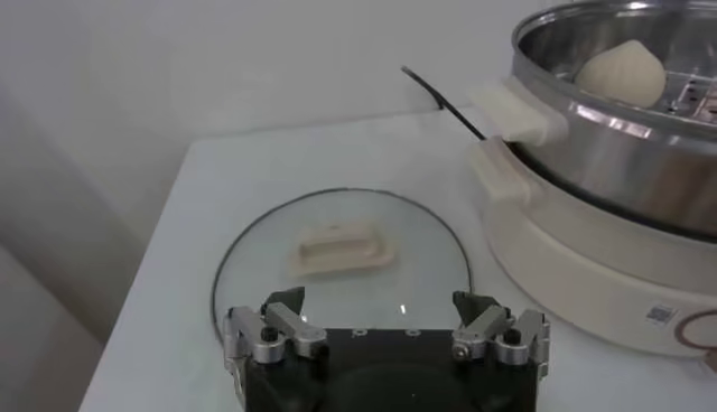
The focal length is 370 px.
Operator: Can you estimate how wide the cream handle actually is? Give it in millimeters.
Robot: 50 millimetres
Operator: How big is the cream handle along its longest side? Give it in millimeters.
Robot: 99 millimetres
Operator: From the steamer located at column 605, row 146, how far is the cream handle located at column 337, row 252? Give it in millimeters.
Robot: 258 millimetres
